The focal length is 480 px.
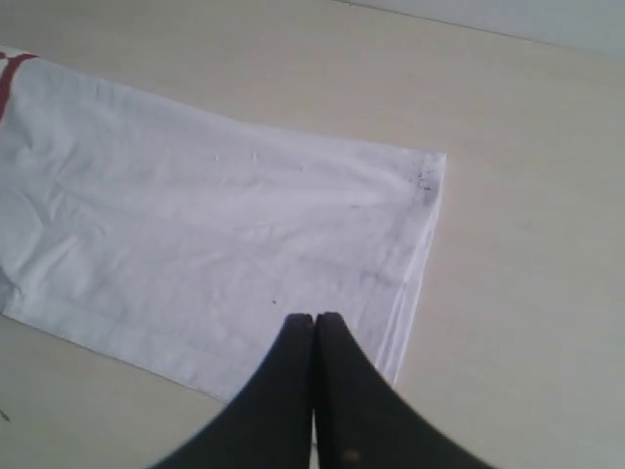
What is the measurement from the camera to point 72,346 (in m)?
0.383

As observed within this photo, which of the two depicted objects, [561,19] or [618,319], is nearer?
[618,319]

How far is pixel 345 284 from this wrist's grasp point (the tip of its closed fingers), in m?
0.270

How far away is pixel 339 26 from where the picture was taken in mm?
506

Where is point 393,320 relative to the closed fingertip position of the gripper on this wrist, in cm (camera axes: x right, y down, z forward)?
(6.2, 4.8, 25.3)

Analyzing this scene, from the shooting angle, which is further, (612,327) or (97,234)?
(97,234)

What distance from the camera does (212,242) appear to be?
0.412 metres

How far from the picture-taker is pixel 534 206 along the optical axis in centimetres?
40.5

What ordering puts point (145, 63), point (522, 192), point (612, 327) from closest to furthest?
1. point (612, 327)
2. point (522, 192)
3. point (145, 63)

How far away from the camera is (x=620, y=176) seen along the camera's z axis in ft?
1.349

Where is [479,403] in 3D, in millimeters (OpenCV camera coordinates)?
(119, 133, 344)

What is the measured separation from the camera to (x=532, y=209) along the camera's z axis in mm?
404

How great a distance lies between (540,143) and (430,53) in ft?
0.457

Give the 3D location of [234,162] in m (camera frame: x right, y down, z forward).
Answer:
(-0.070, -0.049, 0.443)

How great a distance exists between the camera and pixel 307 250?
0.402m

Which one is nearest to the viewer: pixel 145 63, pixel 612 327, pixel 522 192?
pixel 612 327

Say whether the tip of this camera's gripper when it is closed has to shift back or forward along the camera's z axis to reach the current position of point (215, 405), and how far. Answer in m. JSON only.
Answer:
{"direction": "forward", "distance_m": 0.236}

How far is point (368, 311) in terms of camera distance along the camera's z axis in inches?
14.86

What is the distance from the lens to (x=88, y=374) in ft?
1.224

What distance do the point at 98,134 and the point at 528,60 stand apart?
0.420 metres

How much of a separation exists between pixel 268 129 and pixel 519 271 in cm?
25.1

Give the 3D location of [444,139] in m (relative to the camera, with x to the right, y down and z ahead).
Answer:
(0.122, -0.070, 0.439)

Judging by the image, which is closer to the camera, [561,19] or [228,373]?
[228,373]

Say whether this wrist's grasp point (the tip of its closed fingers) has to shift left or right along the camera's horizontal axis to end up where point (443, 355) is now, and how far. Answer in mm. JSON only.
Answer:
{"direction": "right", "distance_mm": 97}

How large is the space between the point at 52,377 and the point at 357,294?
245mm

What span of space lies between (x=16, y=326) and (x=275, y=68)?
327mm

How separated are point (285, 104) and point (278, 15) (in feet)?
0.387
